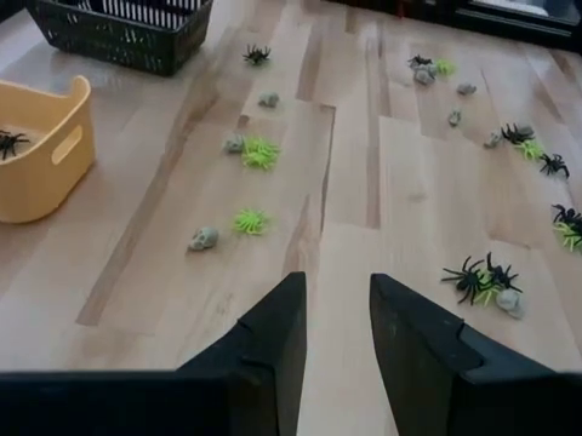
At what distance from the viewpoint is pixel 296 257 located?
26.6 cm

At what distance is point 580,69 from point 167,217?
23.76 inches

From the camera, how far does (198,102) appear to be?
369 mm

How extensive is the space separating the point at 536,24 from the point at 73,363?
0.719 metres

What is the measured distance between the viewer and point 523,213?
0.324 m

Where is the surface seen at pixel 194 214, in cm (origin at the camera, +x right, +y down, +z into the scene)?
(-6.8, -0.2, 28.0)

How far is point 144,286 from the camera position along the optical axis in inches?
9.37

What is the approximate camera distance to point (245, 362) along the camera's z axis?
60mm

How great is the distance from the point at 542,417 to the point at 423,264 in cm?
24.4

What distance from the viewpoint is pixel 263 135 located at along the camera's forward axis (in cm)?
35.0

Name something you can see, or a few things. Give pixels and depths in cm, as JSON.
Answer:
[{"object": "black basket", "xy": [131, 29], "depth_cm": 35.2}]

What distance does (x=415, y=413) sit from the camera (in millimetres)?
74

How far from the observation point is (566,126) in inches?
16.99

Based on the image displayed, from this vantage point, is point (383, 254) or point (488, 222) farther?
point (488, 222)

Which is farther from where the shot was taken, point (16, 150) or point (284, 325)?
point (16, 150)

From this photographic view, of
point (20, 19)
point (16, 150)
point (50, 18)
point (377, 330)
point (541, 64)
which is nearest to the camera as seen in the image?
point (377, 330)

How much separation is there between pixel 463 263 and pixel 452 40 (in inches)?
15.88

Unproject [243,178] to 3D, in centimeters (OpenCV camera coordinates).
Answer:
(-3.7, -3.1, 31.0)
